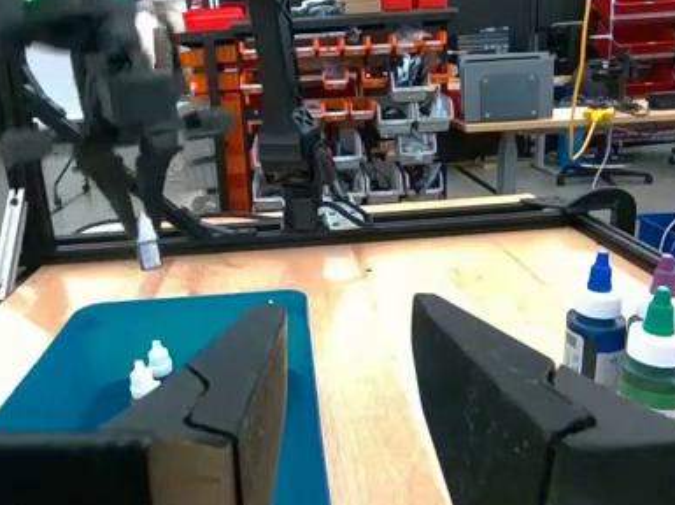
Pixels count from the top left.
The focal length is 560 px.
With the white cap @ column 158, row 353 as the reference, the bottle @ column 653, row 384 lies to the right in the picture.
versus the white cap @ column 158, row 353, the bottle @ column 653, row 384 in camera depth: closer
